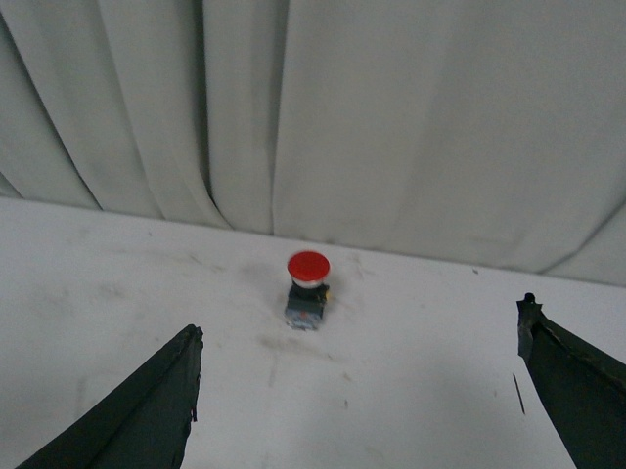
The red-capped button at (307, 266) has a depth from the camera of 35.2 cm.
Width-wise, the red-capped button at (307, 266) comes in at 3.7 cm.
